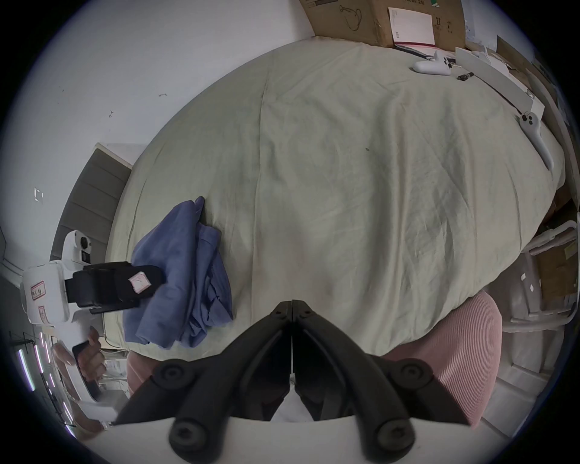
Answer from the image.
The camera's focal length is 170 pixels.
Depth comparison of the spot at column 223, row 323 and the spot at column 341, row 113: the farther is the spot at column 341, row 113.
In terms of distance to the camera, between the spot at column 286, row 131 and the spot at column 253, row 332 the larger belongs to the spot at column 286, row 131.
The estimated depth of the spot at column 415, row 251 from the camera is 11.8 cm.
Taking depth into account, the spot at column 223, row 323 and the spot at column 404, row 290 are 17.5 cm apart.
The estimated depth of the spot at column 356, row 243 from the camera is 14.0 cm.
